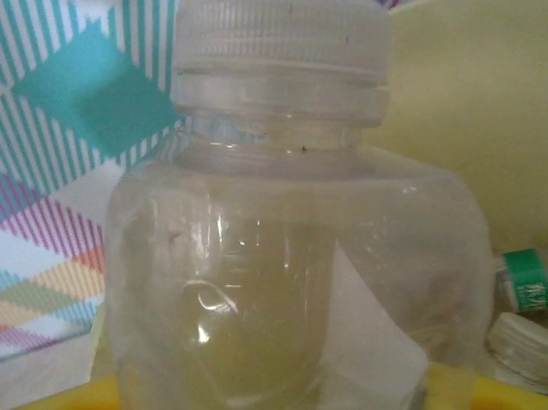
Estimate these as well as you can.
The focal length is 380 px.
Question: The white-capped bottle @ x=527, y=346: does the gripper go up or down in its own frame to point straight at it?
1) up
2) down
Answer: 2)

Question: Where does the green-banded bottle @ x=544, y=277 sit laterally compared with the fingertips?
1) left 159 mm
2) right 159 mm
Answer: 2)

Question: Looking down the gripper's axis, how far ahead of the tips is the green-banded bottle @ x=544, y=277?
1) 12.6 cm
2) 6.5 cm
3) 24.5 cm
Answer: 1)

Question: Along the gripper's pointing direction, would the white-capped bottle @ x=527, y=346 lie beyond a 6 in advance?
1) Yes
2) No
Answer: 2)

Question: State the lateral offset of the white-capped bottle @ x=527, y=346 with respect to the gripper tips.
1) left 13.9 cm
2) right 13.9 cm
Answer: 2)

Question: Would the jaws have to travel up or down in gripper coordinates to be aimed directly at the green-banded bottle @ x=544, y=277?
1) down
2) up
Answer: 1)

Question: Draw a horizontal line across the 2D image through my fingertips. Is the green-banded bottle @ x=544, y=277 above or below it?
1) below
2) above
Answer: 2)

